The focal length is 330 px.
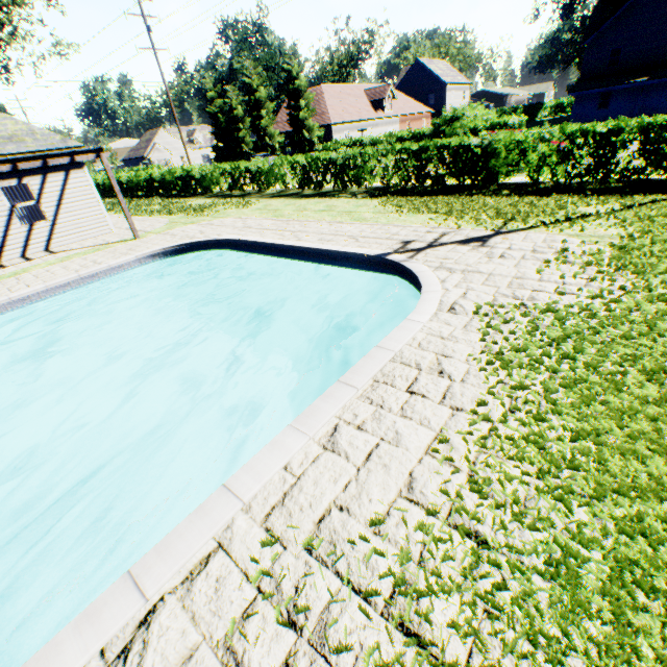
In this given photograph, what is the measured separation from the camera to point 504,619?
1.97 metres

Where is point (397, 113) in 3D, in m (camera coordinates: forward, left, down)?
(46.75, -8.98, -30.90)

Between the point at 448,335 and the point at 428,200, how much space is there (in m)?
8.99

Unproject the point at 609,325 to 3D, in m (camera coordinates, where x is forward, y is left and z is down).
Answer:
(4.27, -3.53, -0.10)

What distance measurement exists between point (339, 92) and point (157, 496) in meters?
49.7

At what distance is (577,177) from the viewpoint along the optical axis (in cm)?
1067

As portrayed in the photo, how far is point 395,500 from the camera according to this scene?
2.68 metres

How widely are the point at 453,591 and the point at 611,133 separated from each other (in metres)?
13.0

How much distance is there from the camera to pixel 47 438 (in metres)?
7.85

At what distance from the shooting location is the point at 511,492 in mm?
2555

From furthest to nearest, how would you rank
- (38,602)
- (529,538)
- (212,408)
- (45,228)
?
(45,228)
(212,408)
(38,602)
(529,538)

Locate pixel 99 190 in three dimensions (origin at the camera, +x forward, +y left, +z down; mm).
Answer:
(35312, 24774, -15173)

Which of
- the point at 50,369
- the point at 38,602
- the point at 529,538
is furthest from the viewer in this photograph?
the point at 50,369

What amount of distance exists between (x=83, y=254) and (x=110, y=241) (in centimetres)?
175

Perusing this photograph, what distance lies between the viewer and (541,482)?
8.71ft

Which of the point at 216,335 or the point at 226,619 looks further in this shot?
the point at 216,335

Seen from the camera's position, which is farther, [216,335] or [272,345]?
[216,335]

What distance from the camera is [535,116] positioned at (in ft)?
173

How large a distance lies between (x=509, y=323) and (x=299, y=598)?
406 cm

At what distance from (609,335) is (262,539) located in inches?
178

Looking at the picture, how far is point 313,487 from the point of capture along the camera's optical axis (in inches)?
113

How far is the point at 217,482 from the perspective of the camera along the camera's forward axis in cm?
631

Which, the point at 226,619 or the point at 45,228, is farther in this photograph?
the point at 45,228
